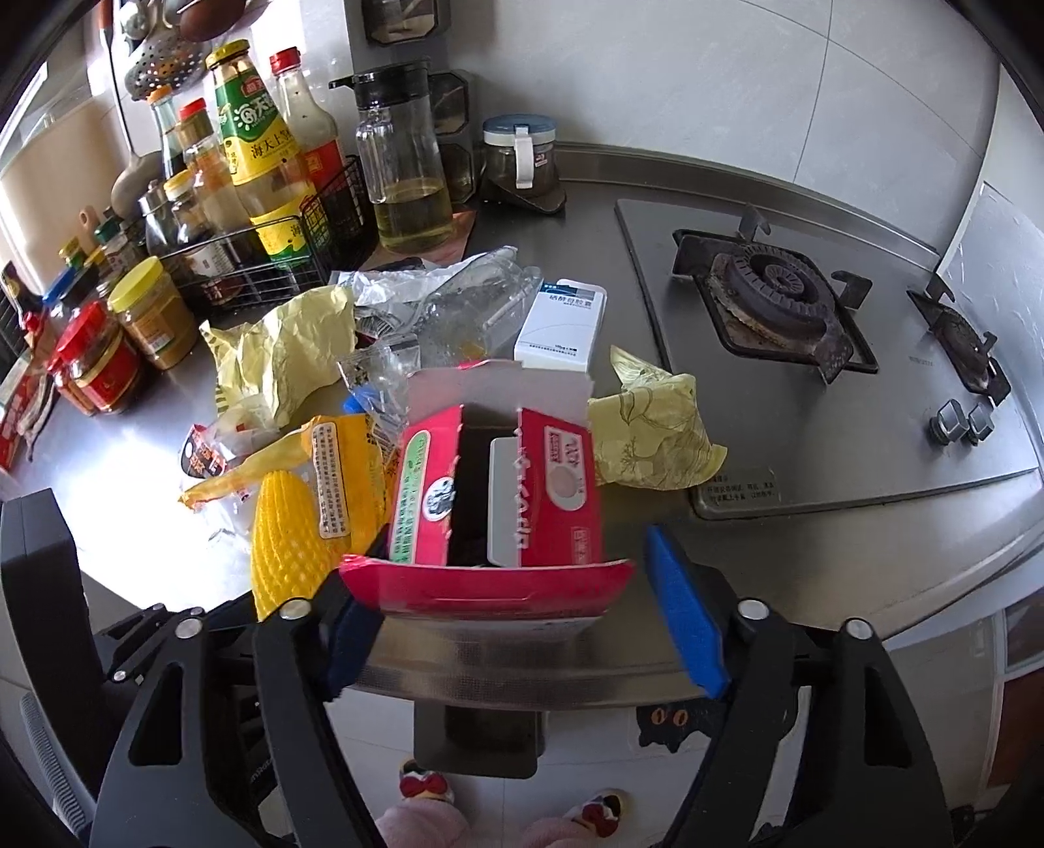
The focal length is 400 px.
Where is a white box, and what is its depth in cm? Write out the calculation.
Pixel: (563, 322)
Opposite edges: (527, 316), (596, 335)
Size in pixels = sqrt((596 - 527)^2 + (335 - 316)^2) = 72 px
True size: about 4.5 cm
Distance from the camera = focal length * true size / size in pixels = 400 * 4.5 / 72 = 25.0 cm
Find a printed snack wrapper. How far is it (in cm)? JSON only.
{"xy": [650, 437], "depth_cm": 18.6}
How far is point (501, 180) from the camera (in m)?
0.404
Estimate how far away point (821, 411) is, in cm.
24.7
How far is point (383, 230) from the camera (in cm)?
35.1
